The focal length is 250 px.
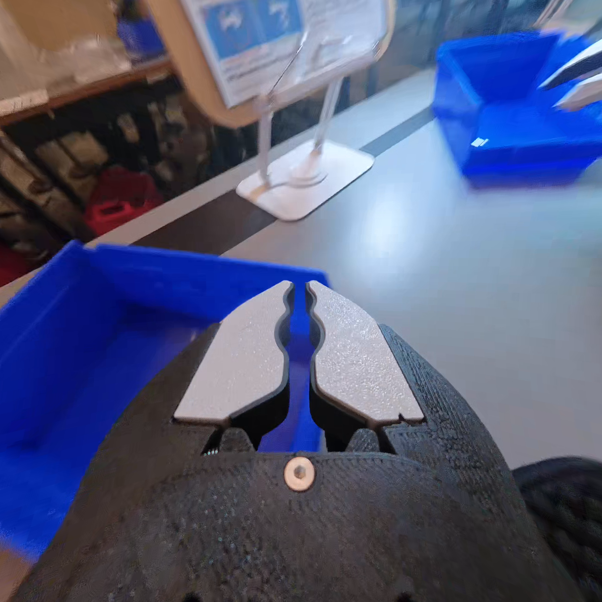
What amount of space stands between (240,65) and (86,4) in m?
1.451

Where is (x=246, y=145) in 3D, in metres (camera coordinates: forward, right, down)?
(1.888, -0.404, -1.161)

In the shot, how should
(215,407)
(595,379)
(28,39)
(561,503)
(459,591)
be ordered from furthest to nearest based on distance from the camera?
(28,39), (595,379), (561,503), (215,407), (459,591)

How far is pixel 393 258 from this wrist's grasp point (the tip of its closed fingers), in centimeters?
24.2

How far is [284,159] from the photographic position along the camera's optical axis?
507 mm

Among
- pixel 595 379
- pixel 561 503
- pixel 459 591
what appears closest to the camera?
pixel 459 591

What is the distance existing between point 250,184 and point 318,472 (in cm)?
50.1

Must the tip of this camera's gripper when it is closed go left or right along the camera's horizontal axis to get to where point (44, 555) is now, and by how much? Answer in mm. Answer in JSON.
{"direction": "left", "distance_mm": 43}

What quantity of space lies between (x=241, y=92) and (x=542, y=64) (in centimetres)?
62.4

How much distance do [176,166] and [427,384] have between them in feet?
7.894

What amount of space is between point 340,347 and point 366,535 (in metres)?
0.049

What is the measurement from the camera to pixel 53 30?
1.014m

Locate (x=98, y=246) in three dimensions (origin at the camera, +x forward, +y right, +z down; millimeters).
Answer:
(264, -212, -57)

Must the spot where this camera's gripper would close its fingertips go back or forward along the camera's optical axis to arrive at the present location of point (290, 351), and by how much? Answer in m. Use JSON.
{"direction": "forward", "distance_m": 0.141}

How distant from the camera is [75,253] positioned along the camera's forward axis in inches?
10.69

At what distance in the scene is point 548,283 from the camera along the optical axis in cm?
29.8

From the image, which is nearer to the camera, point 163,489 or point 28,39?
point 163,489

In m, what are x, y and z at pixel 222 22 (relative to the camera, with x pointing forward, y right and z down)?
(0.246, -0.076, -0.271)

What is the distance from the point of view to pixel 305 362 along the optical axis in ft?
0.908

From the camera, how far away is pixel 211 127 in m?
1.901

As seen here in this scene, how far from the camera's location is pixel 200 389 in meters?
0.071

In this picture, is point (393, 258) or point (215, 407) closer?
point (215, 407)

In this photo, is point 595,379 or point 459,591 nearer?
point 459,591

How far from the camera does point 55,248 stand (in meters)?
1.623

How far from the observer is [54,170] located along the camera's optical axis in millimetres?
1369

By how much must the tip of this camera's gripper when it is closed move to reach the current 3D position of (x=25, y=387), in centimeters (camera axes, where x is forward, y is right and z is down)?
(10.3, -27.0, 9.4)

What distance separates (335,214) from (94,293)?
1.126 ft
